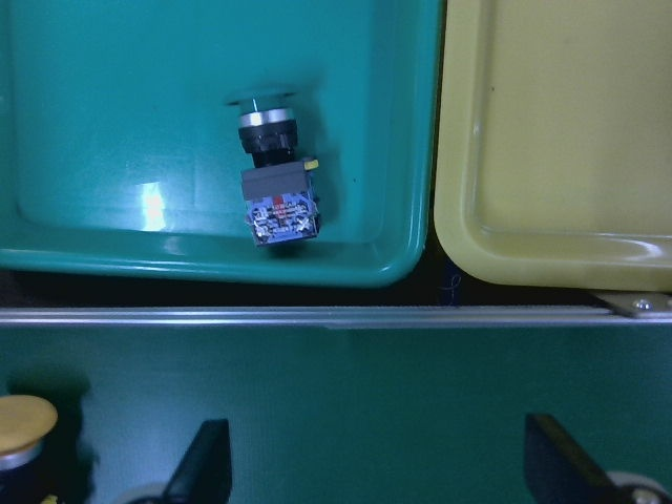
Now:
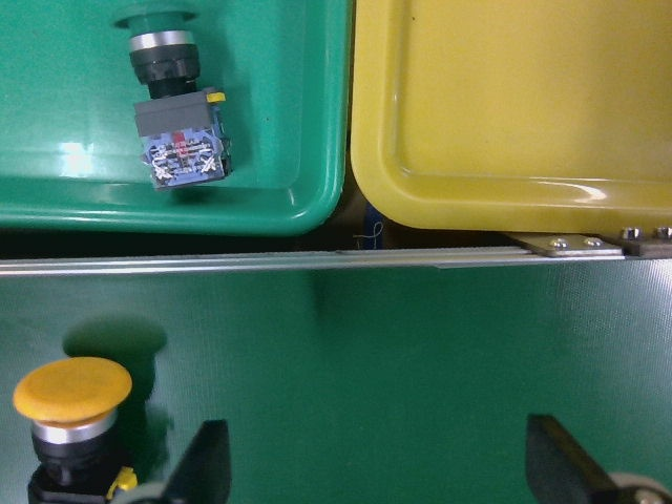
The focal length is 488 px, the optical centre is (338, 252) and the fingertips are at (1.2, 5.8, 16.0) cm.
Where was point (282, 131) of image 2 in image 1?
[368, 191]
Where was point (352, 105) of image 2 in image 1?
[436, 168]
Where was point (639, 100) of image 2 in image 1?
out of view
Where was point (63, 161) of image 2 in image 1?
[172, 217]
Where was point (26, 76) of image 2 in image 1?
[145, 144]
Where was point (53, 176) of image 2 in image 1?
[163, 231]
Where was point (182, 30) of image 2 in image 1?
[284, 108]
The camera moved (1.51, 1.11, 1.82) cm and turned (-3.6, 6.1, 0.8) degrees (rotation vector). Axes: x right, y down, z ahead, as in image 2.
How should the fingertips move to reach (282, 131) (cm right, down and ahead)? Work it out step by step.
Same point in image 1: (368, 191)
Lens distortion: small
With the camera's turn undone = (368, 191) rotated by (3.6, -6.1, -0.8) degrees = (315, 160)
Shift in x = 315 - 282 = 33 px
Pixels from centre = 315 - 338 = -23 px
Depth = (focal length · move right - pixels from centre · move ahead) / shift = (488 · 1.51 - (-23) · 1.82) / 33 = (736.88 - (-41.86)) / 33 = 778.74 / 33 = 23.6 cm
Right of the camera = (x - centre x) · depth / focal length = (282 - 338) · 23.6 / 488 = -2.7 cm
Down from the camera = (y - centre y) · depth / focal length = (131 - 252) · 23.6 / 488 = -5.9 cm
From the fingertips = (right, down, depth) - fingertips = (-2.7, -5.9, 23.6) - (1.2, 5.8, 16.0) = (-3.9, -11.7, 7.6) cm
Between the fingers? no
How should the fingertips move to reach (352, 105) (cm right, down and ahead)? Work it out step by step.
Same point in image 1: (436, 168)
Lens distortion: small
With the camera's turn undone = (436, 168) rotated by (3.6, -6.1, -0.8) degrees = (382, 137)
Shift in y = 137 - 105 = 32 px
Pixels from centre = 137 - 252 = -115 px
Depth = (focal length · move down - pixels from centre · move ahead) / shift = (488 · 1.11 - (-115) · 1.82) / 32 = (541.68 - (-209.3)) / 32 = 750.98 / 32 = 23.5 cm
Right of the camera = (x - centre x) · depth / focal length = (352 - 338) · 23.5 / 488 = 0.7 cm
Down from the camera = (y - centre y) · depth / focal length = (105 - 252) · 23.5 / 488 = -7.1 cm
From the fingertips = (right, down, depth) - fingertips = (0.7, -7.1, 23.5) - (1.2, 5.8, 16.0) = (-0.5, -12.9, 7.5) cm
Between the fingers? no
